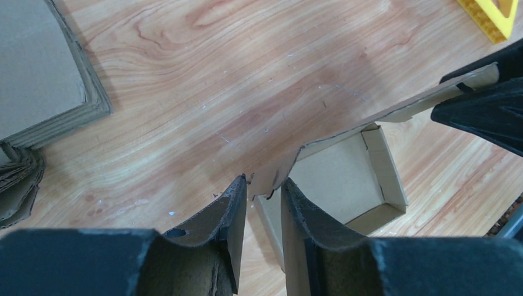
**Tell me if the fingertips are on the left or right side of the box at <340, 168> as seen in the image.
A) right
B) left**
B)

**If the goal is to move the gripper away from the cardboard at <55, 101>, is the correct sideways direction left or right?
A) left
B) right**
B)

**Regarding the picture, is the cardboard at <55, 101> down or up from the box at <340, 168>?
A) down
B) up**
B)

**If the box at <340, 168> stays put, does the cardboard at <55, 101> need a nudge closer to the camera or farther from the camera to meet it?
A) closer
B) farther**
B)

